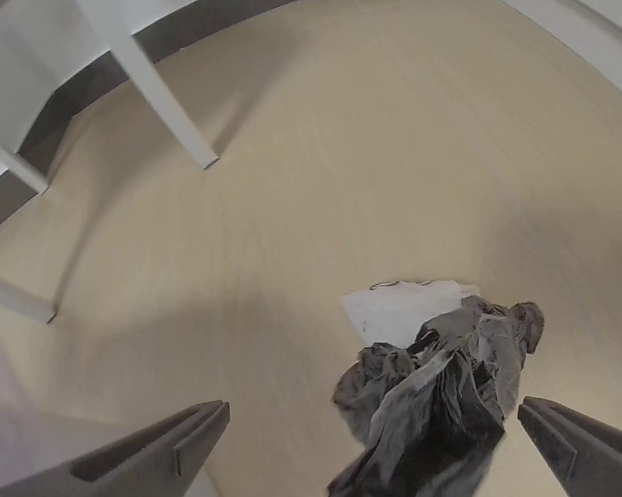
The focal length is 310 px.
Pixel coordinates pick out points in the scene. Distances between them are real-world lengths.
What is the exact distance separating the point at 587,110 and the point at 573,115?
1.11 inches

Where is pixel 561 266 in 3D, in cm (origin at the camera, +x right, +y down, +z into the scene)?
(22.0, 1.6, 22.5)

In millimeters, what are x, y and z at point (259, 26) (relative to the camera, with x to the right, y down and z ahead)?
(-133, -497, 629)

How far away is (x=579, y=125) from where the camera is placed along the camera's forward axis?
10.98 inches

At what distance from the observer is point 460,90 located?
0.358 metres

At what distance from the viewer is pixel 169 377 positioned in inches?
11.85

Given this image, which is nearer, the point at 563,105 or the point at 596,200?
the point at 596,200

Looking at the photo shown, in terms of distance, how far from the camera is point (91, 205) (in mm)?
497

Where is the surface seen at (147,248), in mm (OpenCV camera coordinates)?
(-213, -1, 395)

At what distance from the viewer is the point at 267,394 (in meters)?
0.262

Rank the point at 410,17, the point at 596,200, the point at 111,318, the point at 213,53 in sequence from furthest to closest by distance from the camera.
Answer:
the point at 213,53
the point at 410,17
the point at 111,318
the point at 596,200

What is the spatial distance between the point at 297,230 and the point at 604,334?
308mm

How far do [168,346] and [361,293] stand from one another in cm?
21.1

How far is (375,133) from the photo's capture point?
363 mm

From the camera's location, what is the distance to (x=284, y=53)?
1.730 feet

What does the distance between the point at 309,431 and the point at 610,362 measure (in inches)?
10.17

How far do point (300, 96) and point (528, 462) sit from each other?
506mm

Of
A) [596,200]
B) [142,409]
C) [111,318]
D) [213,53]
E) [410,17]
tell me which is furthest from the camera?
[213,53]

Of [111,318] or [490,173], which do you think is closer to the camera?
[490,173]

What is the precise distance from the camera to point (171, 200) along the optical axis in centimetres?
42.2

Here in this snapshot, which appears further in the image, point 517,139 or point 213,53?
point 213,53

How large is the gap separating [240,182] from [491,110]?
0.326 meters

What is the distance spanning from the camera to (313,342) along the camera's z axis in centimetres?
27.1
